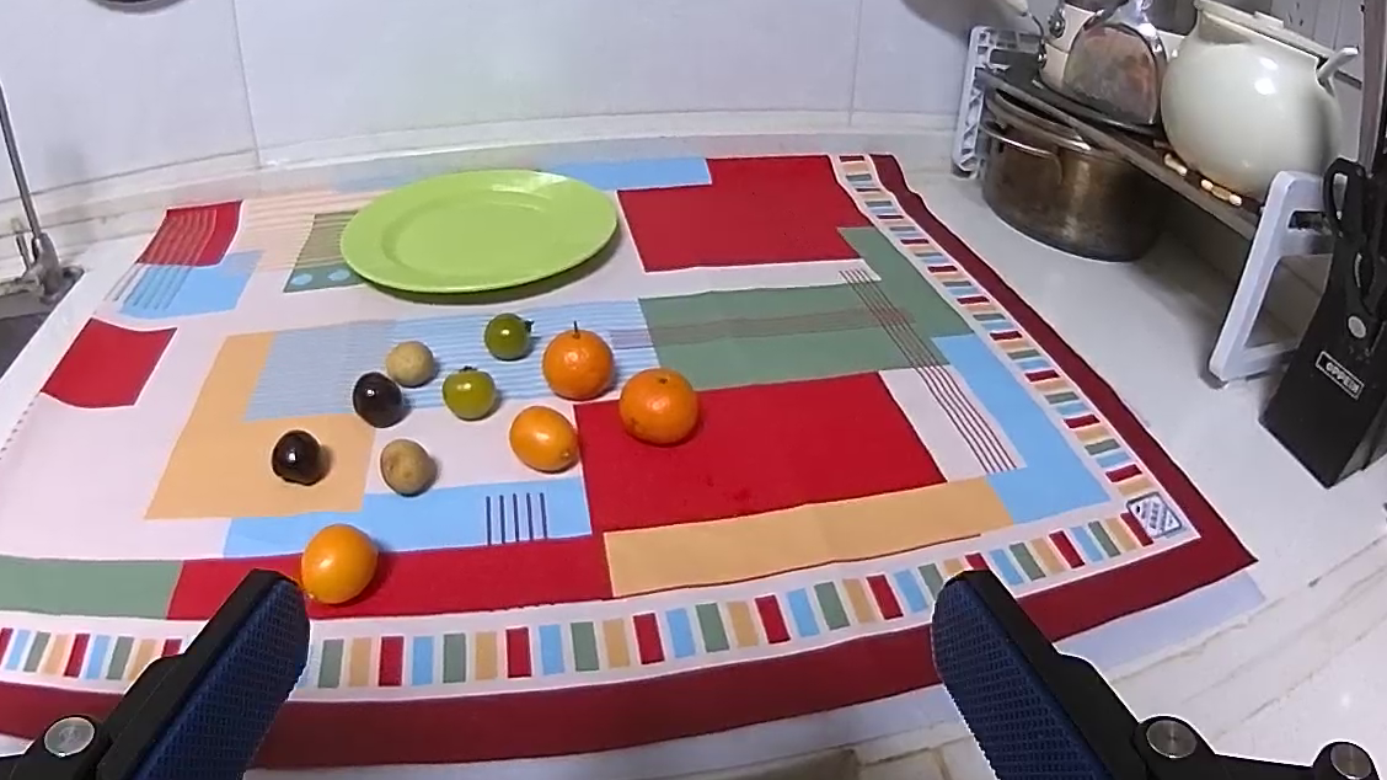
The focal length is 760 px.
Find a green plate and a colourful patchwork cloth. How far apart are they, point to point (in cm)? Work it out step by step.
Green plate: pixel (476, 228), depth ≈ 61.1 cm
Colourful patchwork cloth: pixel (893, 422), depth ≈ 41.0 cm
Offset across the image ≈ 30.8 cm
Depth offset = 61.1 - 41.0 = 20.1 cm
Straight-line distance = sqrt(offset across the image^2 + depth offset^2) = sqrt(30.8^2 + 20.1^2) = 36.8 cm
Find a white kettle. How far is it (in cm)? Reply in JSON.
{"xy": [1248, 94], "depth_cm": 36.0}
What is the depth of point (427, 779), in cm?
23.9
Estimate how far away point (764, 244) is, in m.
0.593
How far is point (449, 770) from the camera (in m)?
0.243
